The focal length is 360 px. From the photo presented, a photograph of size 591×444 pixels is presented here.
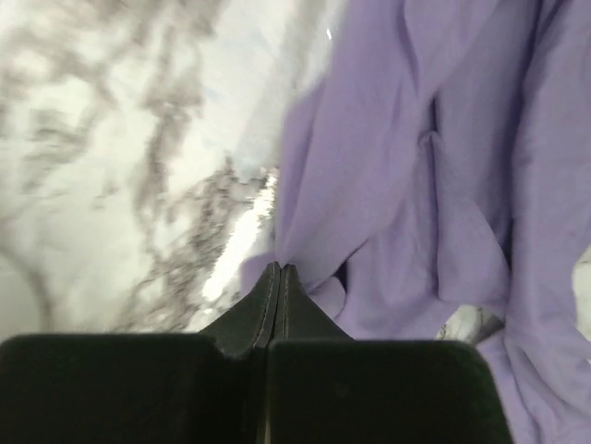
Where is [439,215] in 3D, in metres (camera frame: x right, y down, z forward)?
(0.086, -0.006, 0.221)

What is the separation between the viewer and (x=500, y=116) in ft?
0.71

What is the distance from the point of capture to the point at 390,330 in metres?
0.24

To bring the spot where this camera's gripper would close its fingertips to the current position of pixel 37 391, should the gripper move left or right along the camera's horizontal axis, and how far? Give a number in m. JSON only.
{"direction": "left", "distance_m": 0.016}

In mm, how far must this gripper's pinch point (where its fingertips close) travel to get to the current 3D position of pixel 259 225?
130

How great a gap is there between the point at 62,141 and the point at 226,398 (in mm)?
288

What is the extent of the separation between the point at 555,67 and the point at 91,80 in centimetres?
29.9

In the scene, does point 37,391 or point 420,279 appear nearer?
point 37,391

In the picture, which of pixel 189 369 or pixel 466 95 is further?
pixel 466 95

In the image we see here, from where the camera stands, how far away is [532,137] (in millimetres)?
207

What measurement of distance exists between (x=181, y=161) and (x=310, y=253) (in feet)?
0.48

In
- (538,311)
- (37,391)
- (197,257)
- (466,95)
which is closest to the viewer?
(37,391)

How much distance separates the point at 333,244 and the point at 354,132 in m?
0.06

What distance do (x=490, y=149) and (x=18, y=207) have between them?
34.4 centimetres

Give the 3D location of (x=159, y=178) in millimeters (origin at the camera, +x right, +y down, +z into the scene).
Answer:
(-105, -36, 272)

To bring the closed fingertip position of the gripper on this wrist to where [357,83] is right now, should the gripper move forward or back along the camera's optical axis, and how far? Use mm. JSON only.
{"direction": "forward", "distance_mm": 27}

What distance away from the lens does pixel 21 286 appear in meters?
0.29

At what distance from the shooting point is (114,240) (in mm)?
283

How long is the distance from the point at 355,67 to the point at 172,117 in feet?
0.48

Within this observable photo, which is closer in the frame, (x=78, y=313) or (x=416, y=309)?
(x=416, y=309)

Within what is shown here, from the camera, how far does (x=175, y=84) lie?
0.845 ft

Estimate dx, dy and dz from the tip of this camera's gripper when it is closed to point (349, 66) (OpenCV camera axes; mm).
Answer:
(32, -97, 27)

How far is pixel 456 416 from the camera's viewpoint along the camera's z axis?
0.03 meters

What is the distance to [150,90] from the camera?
0.850 ft

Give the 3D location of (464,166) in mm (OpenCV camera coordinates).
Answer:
(100, -36, 216)

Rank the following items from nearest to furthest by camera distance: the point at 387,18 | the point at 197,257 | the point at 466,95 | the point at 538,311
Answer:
the point at 387,18 < the point at 466,95 < the point at 538,311 < the point at 197,257

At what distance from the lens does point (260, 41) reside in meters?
0.25
